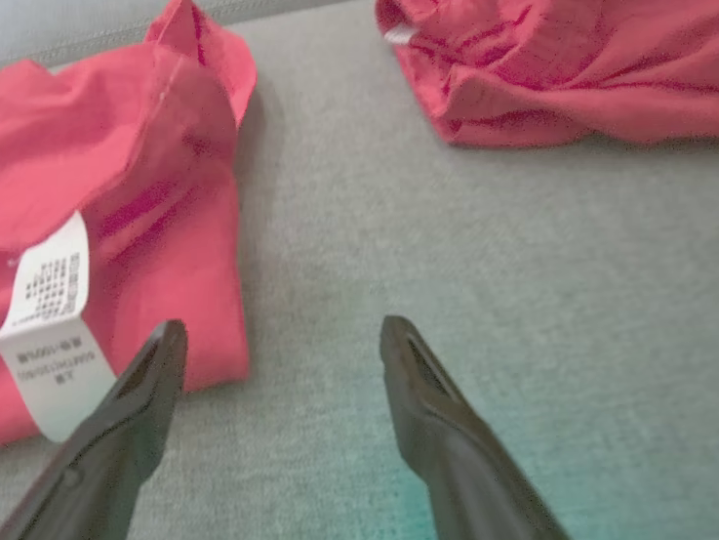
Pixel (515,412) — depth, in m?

About 0.128 m.

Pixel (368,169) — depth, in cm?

About 18.9 cm.

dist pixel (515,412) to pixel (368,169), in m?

About 0.103 m.

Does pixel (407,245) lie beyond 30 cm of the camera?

No.

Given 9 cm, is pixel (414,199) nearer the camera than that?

No.

